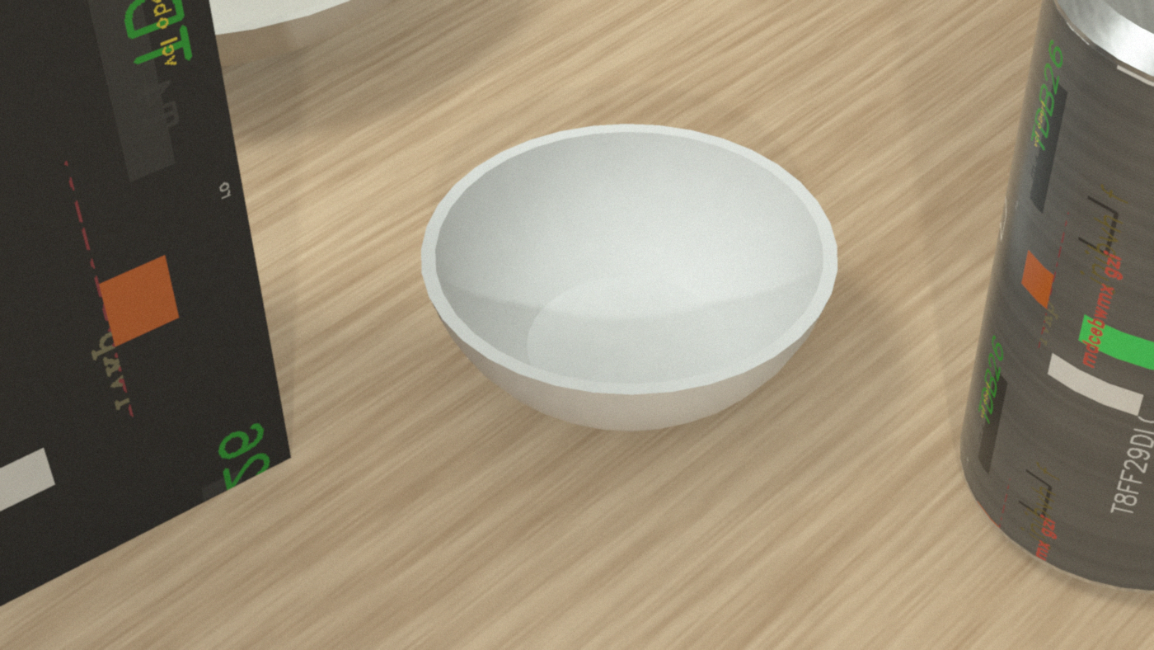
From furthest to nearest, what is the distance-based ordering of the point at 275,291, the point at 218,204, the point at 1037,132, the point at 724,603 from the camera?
the point at 275,291 → the point at 724,603 → the point at 218,204 → the point at 1037,132

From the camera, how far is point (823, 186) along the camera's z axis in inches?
17.52

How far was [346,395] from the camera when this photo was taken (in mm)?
393

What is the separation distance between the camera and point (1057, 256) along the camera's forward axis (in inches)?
12.14

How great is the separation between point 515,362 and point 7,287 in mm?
98

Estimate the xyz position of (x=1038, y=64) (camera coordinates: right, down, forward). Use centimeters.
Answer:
(7.8, -4.4, 30.2)

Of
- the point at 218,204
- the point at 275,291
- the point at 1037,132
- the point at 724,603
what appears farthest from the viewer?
the point at 275,291

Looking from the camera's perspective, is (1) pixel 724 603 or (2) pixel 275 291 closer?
(1) pixel 724 603

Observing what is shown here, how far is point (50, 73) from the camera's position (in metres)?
0.291

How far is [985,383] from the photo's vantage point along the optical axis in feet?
1.137

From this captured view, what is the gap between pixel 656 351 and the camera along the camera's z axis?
1.300 ft

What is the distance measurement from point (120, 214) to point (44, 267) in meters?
0.016

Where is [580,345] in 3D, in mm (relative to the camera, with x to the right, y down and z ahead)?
(1, 4, 398)

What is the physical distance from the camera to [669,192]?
41.4 centimetres

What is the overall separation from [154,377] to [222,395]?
1.8cm

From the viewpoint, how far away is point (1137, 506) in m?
0.329

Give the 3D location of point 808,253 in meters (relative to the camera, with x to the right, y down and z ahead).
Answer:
(0.050, -0.015, 0.387)

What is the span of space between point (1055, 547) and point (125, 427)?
0.592ft

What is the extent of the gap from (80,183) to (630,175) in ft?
0.476

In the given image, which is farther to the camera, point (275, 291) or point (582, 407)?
point (275, 291)

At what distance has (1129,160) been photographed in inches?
11.23
